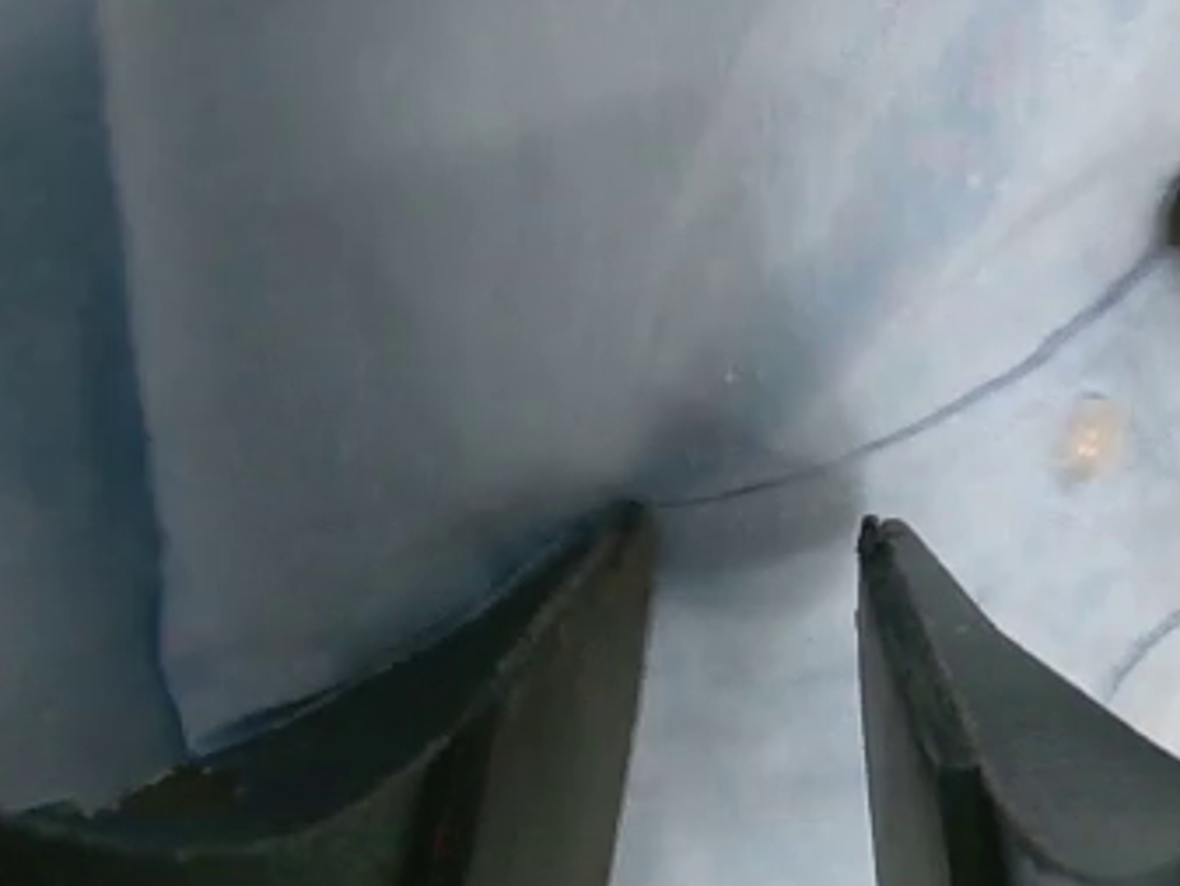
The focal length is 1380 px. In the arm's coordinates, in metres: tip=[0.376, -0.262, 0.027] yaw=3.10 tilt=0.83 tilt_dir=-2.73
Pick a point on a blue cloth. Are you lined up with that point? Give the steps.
Blue cloth: at (639, 29)
Where the gripper would land if it went straight down: (674, 499)
Error right in the image ~ -0.001 m
Error up in the image ~ 0.055 m
Image right, in the arm's axes = (cos(yaw), sin(yaw)) = (cos(3.10), sin(3.10)) = (-0.999, 0.042)
Image up, in the arm's axes = (-sin(yaw), cos(yaw)) = (-0.042, -0.999)
Move = error right * image right + error up * image up = -0.001 * (-0.999, 0.042) + 0.055 * (-0.042, -0.999) = (-0.001, -0.055) m
New position = tip + move = (0.376, -0.262) + (-0.001, -0.055) = (0.375, -0.317) m
Length of the move = sqrt((-0.001)**2 + (-0.055)**2) = 0.055 m
Lined up (within 0.02 m)? 0.055 >= 0.02, so no
